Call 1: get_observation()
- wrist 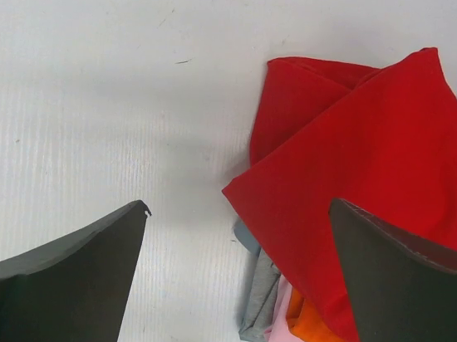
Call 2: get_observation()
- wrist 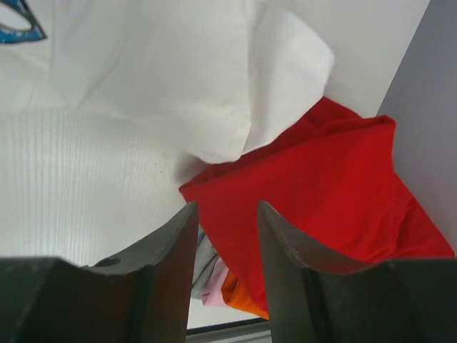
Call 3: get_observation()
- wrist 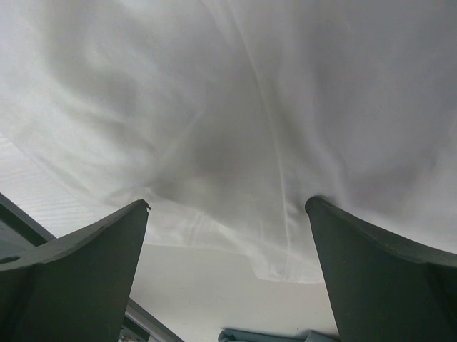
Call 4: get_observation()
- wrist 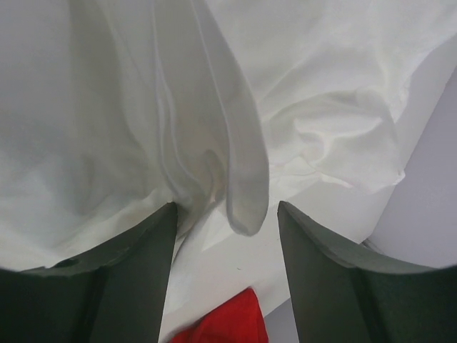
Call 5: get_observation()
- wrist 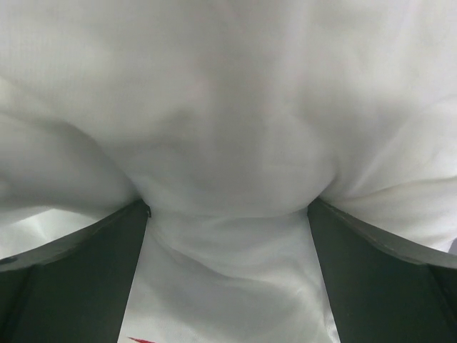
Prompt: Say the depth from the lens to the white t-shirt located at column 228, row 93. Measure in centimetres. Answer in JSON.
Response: {"result_cm": 10.6}

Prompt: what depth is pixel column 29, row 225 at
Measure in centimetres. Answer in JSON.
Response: {"result_cm": 13.2}

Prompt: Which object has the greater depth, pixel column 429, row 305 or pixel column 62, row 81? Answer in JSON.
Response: {"result": "pixel column 62, row 81"}

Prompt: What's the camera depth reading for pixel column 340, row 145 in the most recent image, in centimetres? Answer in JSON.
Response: {"result_cm": 12.1}

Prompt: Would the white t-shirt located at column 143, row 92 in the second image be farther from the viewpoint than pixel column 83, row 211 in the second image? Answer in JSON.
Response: {"result": false}

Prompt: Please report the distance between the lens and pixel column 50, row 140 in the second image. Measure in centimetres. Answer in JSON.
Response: {"result_cm": 22.4}

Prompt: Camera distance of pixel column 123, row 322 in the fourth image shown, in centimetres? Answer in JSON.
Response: {"result_cm": 7.6}

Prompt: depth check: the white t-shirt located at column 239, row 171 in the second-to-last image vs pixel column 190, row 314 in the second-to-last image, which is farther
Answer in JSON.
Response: {"result": "pixel column 190, row 314 in the second-to-last image"}

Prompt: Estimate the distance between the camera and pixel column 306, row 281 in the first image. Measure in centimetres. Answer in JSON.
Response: {"result_cm": 23.6}

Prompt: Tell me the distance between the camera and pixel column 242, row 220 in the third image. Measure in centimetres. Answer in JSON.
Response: {"result_cm": 16.9}

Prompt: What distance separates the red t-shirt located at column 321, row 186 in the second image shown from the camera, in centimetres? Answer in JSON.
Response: {"result_cm": 22.7}

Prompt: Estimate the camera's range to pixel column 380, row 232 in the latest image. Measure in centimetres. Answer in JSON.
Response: {"result_cm": 9.7}

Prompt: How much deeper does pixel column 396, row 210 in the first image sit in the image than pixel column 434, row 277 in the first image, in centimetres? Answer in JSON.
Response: {"result_cm": 14.9}

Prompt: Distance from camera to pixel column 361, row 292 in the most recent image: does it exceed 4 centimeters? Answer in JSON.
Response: {"result": true}

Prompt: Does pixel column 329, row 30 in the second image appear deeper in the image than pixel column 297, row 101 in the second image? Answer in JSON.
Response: {"result": true}

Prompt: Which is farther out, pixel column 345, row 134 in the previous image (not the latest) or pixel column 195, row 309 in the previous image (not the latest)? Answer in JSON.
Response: {"result": "pixel column 195, row 309 in the previous image (not the latest)"}

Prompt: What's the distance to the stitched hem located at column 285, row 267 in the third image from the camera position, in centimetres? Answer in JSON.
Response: {"result_cm": 19.2}

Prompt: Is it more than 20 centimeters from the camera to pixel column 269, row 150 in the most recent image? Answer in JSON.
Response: {"result": false}

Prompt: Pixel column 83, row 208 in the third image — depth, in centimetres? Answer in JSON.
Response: {"result_cm": 20.7}

